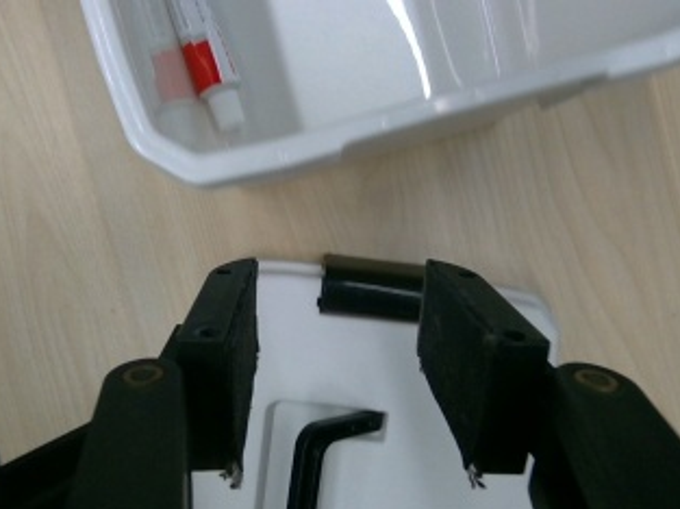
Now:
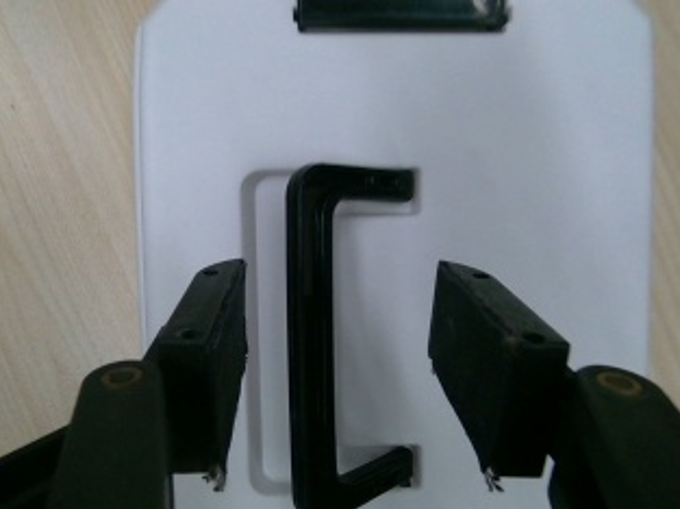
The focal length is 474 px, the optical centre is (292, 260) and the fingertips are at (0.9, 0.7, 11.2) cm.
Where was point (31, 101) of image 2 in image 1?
[126, 308]
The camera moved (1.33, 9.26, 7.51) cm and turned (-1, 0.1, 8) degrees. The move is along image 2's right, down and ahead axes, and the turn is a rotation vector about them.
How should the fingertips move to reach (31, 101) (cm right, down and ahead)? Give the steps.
Same point in image 1: (126, 308)
Lens distortion: small
Without the rotation = (126, 308) rotated by (1, -0.1, -8) degrees = (133, 322)
Shift in y = 322 - 101 = 221 px
Pixels from centre = 322 - 260 = 62 px
Depth = (focal length * move down - pixels from centre * move ahead) / shift = (474 * 9.26 - 62 * 7.51) / 221 = (4389.24 - 465.62) / 221 = 3923.62 / 221 = 17.8 cm
Right of the camera = (x - centre x) * depth / focal length = (31 - 292) * 17.8 / 474 = -9.8 cm
Down from the camera = (y - centre y) * depth / focal length = (101 - 260) * 17.8 / 474 = -6.0 cm
From the fingertips = (right, down, depth) - fingertips = (-9.8, -6.0, 17.8) - (0.9, 0.7, 11.2) = (-10.7, -6.7, 6.6) cm
Between the fingers? no
